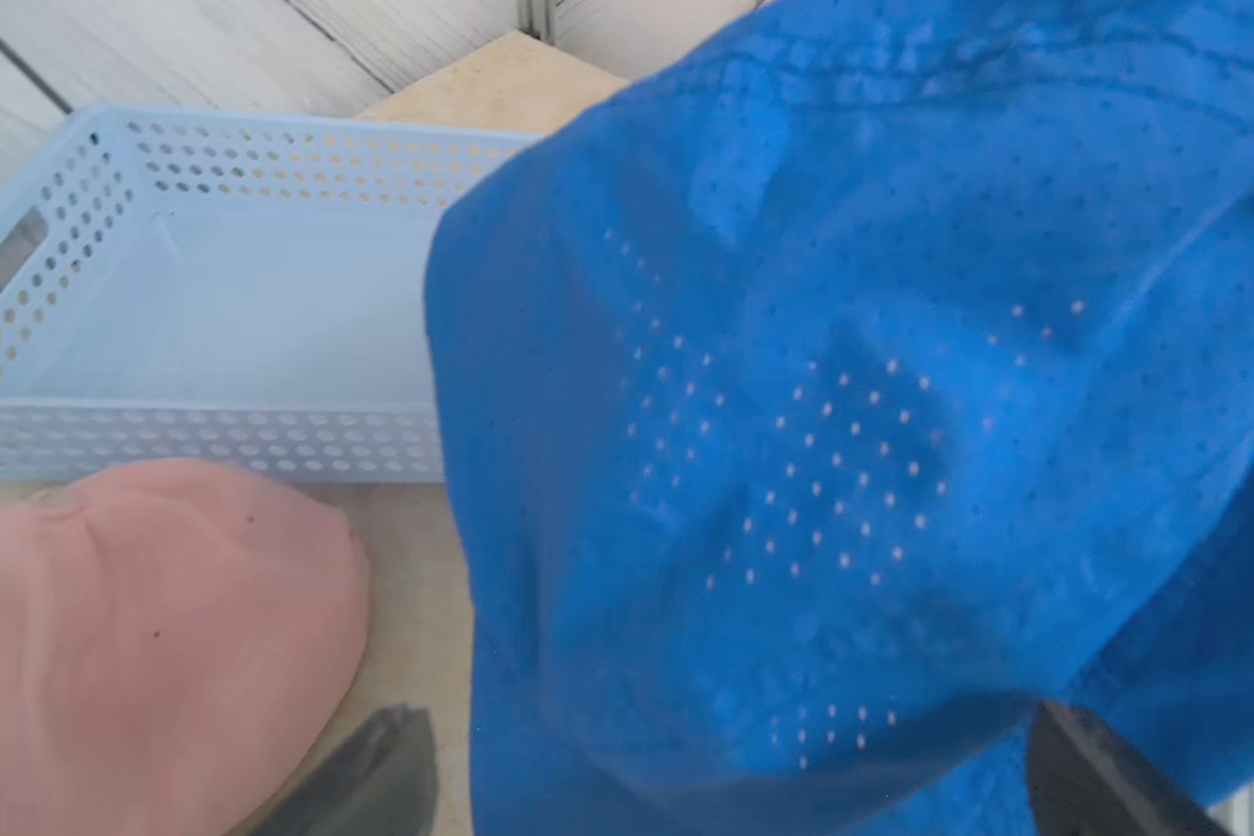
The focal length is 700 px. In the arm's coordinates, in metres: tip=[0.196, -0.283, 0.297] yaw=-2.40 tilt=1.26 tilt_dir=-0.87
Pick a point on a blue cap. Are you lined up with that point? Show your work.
Blue cap: pixel (870, 320)
Spot straight below the gripper: (711, 728)
Offset right in the picture ≈ 0.013 m
Offset up in the picture ≈ 0.029 m
Picture right, in the arm's axes = (cos(yaw), sin(yaw)) = (cos(-2.40), sin(-2.40)) = (-0.737, -0.675)
Picture up, in the arm's axes = (-sin(yaw), cos(yaw)) = (0.675, -0.737)
Move = offset right * picture right + offset up * picture up = 0.013 * (-0.737, -0.675) + 0.029 * (0.675, -0.737) = (0.010, -0.030) m
New position = tip + move = (0.196, -0.283) + (0.010, -0.030) = (0.206, -0.313) m
Distance to move = sqrt(0.010^2 + (-0.030)^2) = 0.032 m
Lined up (within 0.02 m)? 0.032 >= 0.02, so no
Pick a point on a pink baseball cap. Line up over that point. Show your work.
Pink baseball cap: pixel (97, 686)
Spot straight below the gripper: (711, 728)
Offset right in the picture ≈ -0.203 m
Offset up in the picture ≈ 0.065 m
Picture right, in the arm's axes = (cos(yaw), sin(yaw)) = (cos(-2.40), sin(-2.40)) = (-0.737, -0.675)
Picture up, in the arm's axes = (-sin(yaw), cos(yaw)) = (0.675, -0.737)
Move = offset right * picture right + offset up * picture up = -0.203 * (-0.737, -0.675) + 0.065 * (0.675, -0.737) = (0.193, 0.089) m
New position = tip + move = (0.196, -0.283) + (0.193, 0.089) = (0.389, -0.194) m
Distance to move = sqrt(0.193^2 + 0.089^2) = 0.213 m
Lined up before the move (within 0.02 m)? 0.213 >= 0.02, so no
